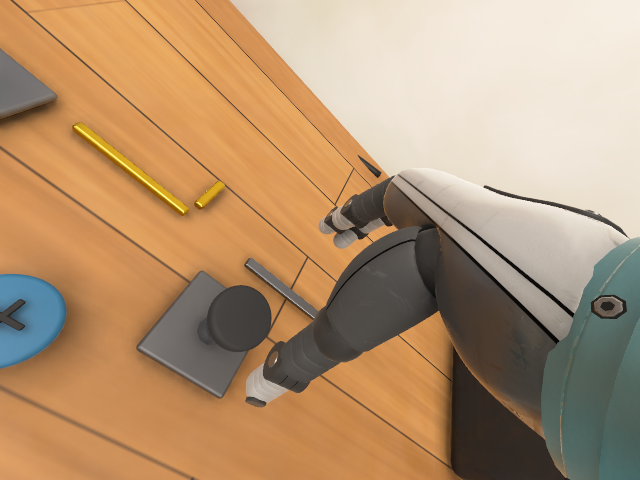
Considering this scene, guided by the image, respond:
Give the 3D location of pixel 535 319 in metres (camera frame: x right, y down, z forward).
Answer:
(0.039, 0.014, 0.050)

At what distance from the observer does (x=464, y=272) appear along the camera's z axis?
0.212 feet

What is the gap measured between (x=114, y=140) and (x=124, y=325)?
0.19 meters

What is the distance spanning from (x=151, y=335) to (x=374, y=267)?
235mm

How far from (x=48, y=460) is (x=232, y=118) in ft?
1.33

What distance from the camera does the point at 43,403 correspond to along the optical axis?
19.7 centimetres

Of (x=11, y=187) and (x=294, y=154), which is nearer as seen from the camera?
(x=11, y=187)

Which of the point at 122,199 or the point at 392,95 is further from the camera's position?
the point at 392,95

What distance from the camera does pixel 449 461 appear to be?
427mm

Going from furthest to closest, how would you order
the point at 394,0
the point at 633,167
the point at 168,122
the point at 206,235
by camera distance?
the point at 633,167 → the point at 394,0 → the point at 168,122 → the point at 206,235

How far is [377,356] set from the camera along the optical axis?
41.7 centimetres

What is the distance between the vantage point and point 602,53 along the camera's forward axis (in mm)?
548

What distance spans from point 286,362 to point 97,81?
1.244ft

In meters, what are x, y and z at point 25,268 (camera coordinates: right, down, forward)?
(-0.230, 0.022, 0.217)

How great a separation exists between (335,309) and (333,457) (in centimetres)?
31.0

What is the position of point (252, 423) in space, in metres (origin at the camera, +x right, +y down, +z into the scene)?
(-0.067, 0.182, 0.276)

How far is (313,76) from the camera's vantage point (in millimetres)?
761

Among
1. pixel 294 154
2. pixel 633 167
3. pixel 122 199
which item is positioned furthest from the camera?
pixel 633 167

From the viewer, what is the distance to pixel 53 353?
21.0 centimetres

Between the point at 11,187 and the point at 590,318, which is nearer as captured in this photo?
the point at 590,318

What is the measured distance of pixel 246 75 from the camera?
47.5 centimetres

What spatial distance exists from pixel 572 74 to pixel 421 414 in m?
0.73

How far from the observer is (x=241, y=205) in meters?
0.37
